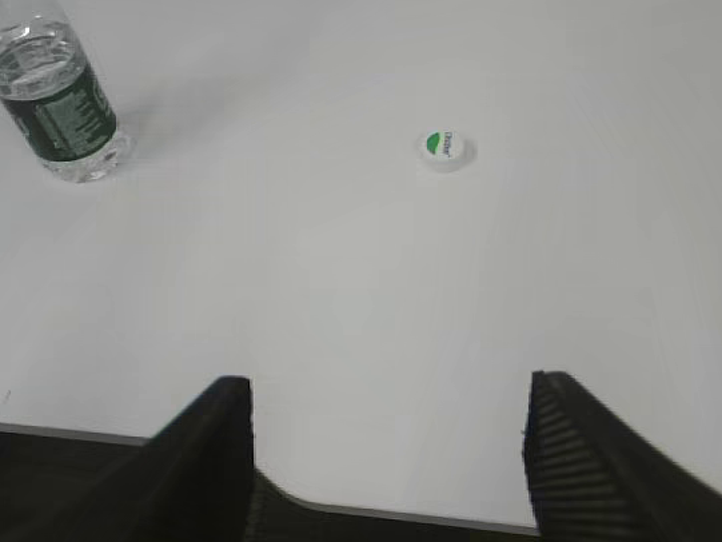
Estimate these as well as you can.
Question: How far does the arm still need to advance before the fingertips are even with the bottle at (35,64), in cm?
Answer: Something like 31.4 cm.

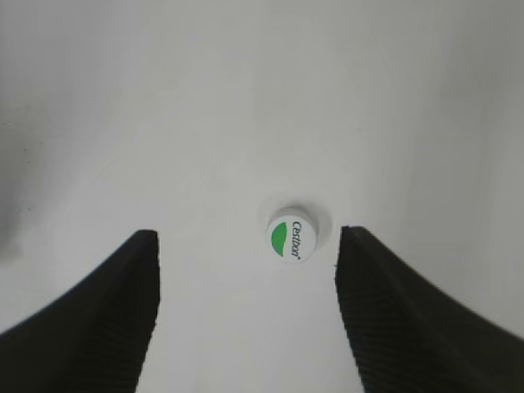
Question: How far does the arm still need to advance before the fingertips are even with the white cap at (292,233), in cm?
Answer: Something like 10.0 cm.

